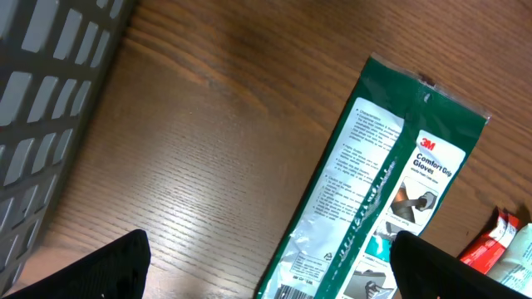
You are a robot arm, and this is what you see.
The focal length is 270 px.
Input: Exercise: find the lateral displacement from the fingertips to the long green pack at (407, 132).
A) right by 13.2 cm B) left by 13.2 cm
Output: A
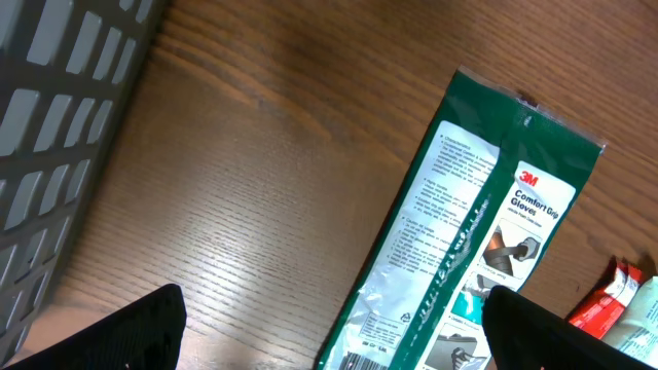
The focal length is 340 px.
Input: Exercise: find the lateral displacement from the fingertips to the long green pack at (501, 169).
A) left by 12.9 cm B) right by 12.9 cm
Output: B
